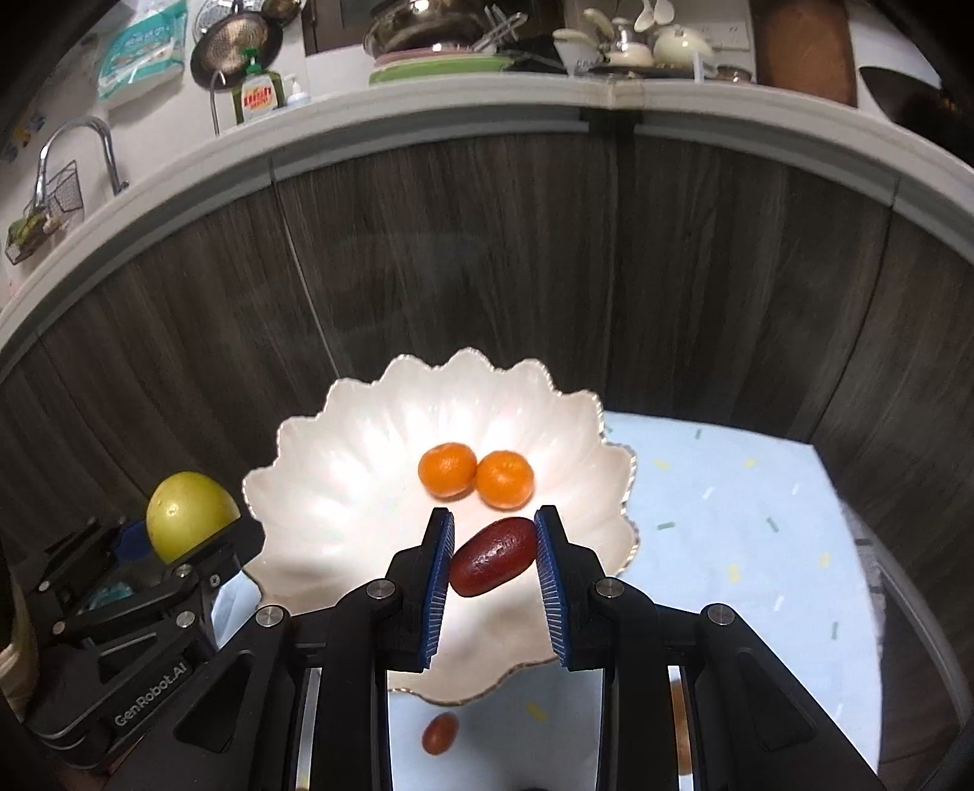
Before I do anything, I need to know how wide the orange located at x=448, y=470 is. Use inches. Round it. 2 in
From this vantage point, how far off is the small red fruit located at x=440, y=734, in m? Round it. 0.16 m
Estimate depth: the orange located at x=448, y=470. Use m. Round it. 0.28 m
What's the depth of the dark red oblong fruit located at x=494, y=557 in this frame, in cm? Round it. 10 cm
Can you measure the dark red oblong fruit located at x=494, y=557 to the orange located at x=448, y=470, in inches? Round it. 7 in
